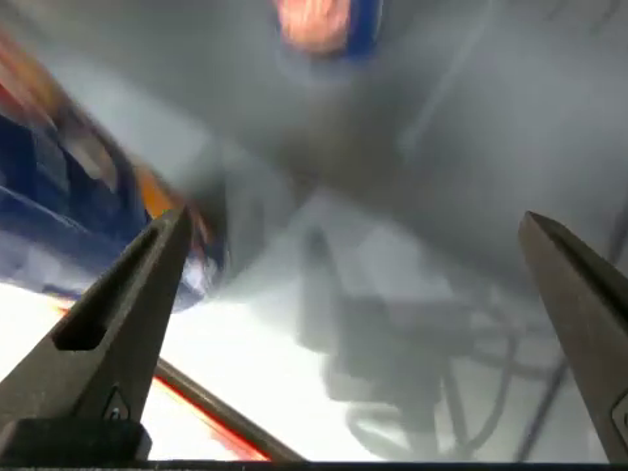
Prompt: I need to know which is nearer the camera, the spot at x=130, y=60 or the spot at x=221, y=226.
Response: The spot at x=221, y=226

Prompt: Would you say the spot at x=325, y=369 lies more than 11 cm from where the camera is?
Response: Yes

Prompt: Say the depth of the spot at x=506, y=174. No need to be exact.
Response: 26 cm

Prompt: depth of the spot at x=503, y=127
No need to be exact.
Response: 27 cm

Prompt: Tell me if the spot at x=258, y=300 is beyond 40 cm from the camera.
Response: No

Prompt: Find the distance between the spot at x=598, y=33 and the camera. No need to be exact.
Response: 24 cm

